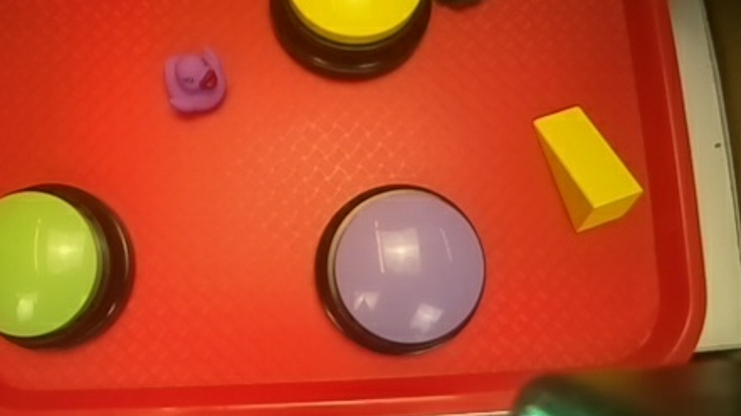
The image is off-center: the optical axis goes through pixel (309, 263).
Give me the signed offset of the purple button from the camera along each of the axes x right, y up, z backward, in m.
[0.046, -0.001, -0.272]
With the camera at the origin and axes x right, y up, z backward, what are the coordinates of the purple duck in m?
[-0.060, 0.096, -0.294]
